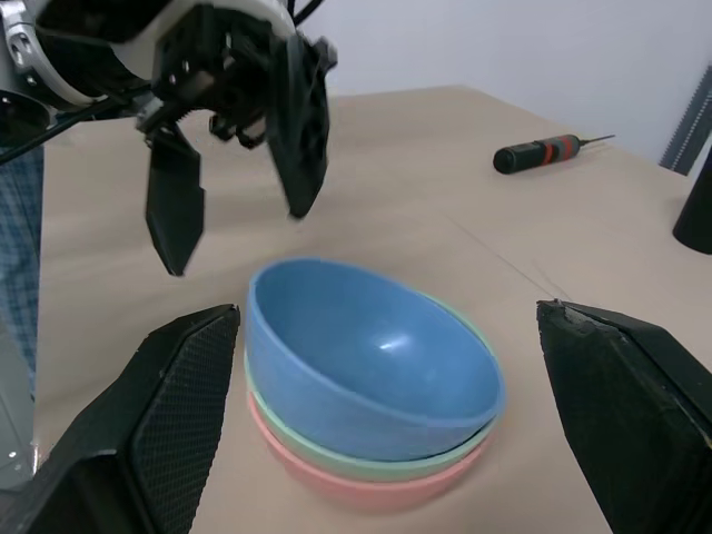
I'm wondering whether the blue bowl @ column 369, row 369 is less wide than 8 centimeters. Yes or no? No
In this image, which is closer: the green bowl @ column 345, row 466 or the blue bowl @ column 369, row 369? green bowl
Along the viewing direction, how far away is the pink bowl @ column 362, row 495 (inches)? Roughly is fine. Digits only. 8
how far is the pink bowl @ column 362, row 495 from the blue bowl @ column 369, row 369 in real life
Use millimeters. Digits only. 78
